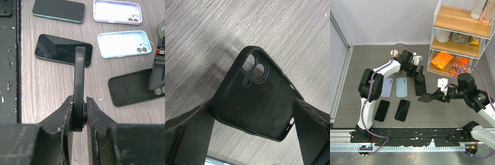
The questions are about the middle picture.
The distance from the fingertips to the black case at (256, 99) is 4 mm.
